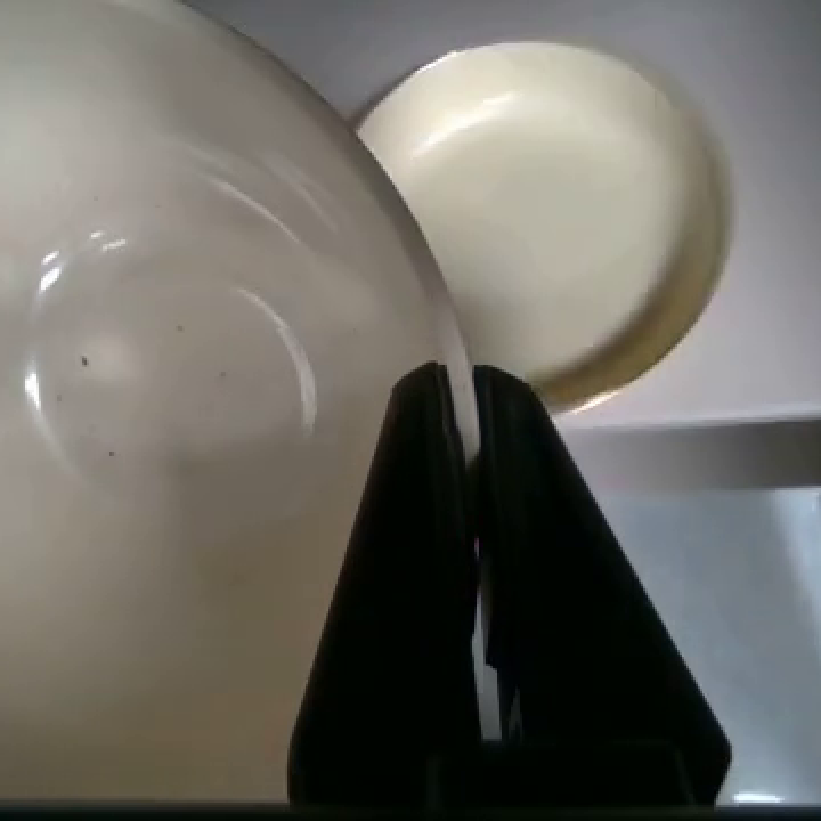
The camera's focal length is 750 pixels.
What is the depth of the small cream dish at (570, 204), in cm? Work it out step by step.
Actual span ≈ 13.0 cm
Edges: (490, 47), (653, 365)
Span in pixels = √((653 − 490)² + (365 − 47)²) = 357 px
Distance from the camera = focal length × actual span / span in pixels = 750 × 13.0 / 357 = 27.3 cm
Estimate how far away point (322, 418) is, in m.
0.164
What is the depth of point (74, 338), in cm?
17.8
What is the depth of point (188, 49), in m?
0.118
